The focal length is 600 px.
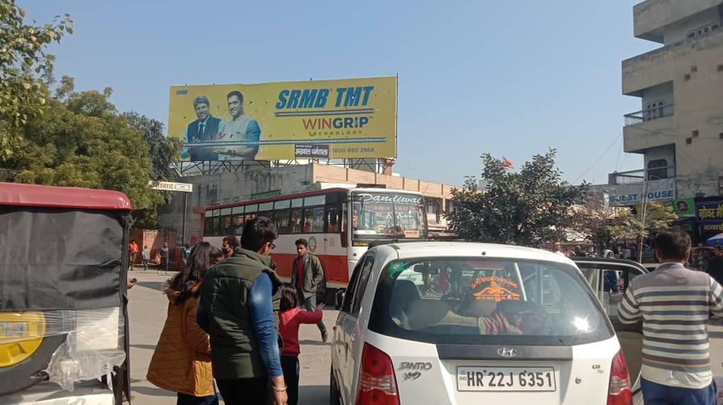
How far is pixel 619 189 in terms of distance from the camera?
30703 mm

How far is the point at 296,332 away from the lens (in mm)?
5074

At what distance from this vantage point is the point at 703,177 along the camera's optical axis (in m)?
27.5

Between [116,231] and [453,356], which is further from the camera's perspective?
[116,231]

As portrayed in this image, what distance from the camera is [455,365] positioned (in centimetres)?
319

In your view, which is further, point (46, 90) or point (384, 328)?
point (46, 90)

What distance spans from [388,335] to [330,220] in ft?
43.9

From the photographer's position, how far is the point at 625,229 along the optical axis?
70.4 ft

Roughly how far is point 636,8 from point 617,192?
33.0 feet

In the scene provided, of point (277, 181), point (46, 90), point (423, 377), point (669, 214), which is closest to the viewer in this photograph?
point (423, 377)

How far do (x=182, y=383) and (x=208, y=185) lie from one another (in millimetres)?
33088

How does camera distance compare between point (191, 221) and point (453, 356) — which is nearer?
point (453, 356)

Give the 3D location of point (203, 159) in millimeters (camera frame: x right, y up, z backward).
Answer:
(-9659, 2617, -36625)

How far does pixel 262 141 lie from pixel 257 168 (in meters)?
2.59

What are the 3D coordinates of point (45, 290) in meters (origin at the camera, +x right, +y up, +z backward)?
(-2.20, -0.61, -4.18)

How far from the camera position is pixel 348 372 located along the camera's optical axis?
12.3 feet

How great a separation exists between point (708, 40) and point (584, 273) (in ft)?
90.0

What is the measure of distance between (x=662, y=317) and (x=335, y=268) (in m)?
12.9

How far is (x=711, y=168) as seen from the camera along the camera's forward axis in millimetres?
27188

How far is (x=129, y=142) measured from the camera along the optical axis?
29.8m

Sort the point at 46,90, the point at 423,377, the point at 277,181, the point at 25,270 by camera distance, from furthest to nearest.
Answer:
the point at 277,181
the point at 46,90
the point at 25,270
the point at 423,377

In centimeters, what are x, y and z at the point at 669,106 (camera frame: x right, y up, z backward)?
(1545, 484, -3009)

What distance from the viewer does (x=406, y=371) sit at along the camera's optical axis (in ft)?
10.3
